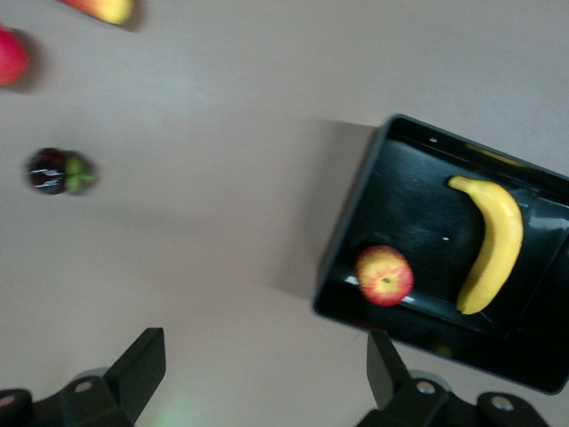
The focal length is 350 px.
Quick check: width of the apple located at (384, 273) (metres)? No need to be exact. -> Looks like 0.07m.
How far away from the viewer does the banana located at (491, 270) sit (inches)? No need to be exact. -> It's 17in away.
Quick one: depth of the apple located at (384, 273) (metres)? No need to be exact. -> About 0.42m.
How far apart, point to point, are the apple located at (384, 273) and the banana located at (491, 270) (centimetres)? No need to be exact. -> That's roughly 14cm.
